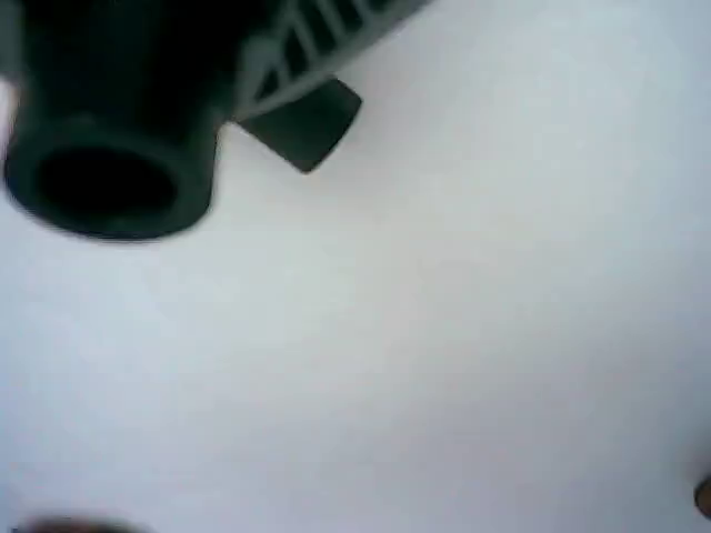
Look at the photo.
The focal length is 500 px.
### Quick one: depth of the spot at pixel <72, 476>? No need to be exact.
0.18 metres

